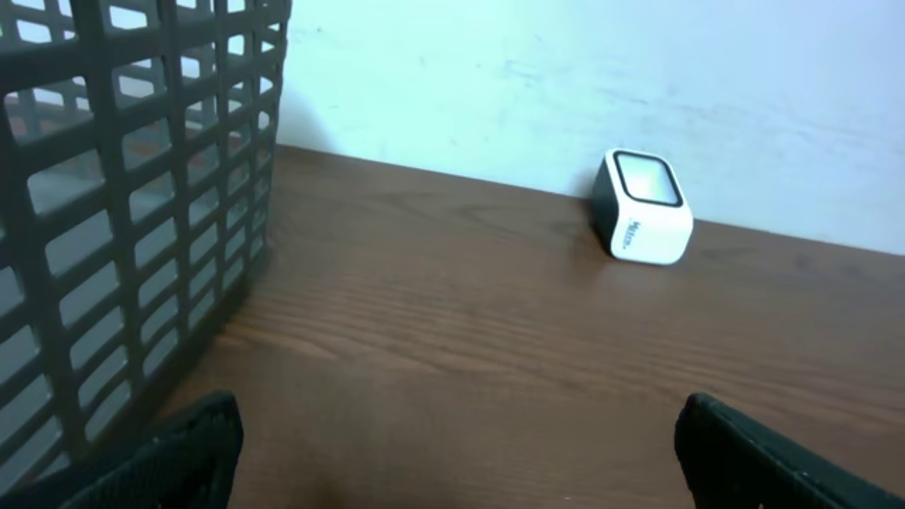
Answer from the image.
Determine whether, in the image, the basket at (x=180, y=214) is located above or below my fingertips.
Above
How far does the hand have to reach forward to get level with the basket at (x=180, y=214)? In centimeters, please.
12.1 cm
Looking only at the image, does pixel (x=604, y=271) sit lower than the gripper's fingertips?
No
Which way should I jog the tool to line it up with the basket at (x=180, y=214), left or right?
Left
